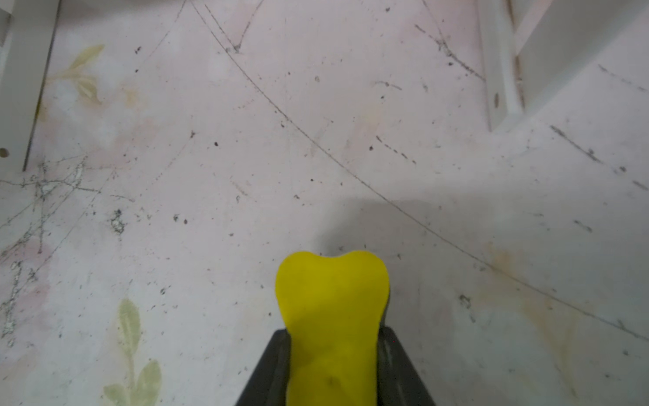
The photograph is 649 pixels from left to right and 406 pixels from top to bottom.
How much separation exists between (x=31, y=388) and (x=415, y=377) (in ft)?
0.694

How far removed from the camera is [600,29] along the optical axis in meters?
0.061

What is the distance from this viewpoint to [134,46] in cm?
18.3

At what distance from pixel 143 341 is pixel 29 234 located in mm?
107

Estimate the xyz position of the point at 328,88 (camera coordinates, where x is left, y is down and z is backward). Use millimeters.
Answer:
(-2, -54, -143)

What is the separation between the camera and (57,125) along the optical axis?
0.630 ft

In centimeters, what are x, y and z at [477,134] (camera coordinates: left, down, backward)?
(-6.6, -2.8, -12.2)

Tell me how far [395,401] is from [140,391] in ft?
0.457

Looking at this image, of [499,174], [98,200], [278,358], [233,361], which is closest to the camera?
[278,358]

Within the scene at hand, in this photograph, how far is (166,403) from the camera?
14.7 cm

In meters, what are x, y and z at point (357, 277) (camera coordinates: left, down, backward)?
(-0.010, 0.021, -0.094)

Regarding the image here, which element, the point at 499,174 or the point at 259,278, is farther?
the point at 259,278

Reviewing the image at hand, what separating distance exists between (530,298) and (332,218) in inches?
3.21

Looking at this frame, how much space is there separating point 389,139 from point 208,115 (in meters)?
0.100

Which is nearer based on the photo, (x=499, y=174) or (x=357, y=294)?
(x=357, y=294)

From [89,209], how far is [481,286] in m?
0.209

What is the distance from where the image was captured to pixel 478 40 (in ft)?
0.414

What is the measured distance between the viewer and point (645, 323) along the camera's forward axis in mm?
102

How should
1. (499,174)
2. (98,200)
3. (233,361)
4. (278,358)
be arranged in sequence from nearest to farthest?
(278,358), (499,174), (233,361), (98,200)

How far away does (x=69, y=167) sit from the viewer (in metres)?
0.184

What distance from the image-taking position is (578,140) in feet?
0.368

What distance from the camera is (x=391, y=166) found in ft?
0.429
